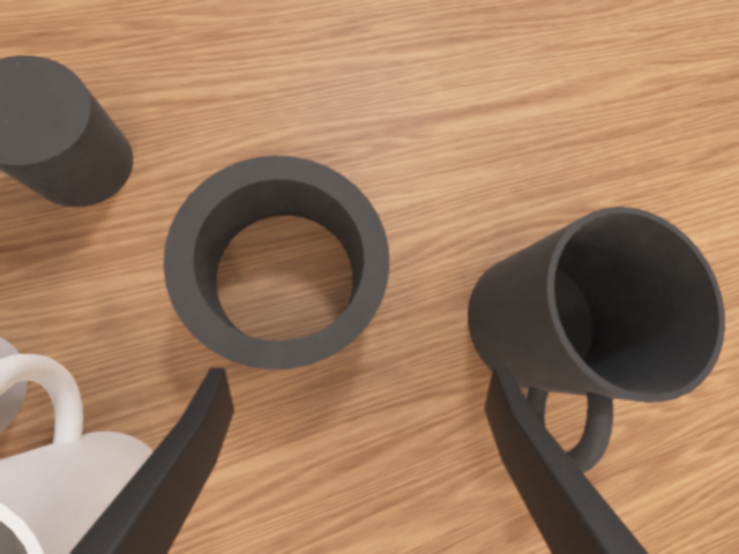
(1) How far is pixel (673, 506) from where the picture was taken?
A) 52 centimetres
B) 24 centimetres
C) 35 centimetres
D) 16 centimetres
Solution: B)
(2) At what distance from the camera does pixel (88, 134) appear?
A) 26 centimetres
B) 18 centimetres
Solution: B)
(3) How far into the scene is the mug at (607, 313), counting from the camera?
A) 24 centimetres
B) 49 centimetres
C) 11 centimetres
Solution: A)
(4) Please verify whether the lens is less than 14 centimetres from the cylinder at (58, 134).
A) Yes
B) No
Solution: B)
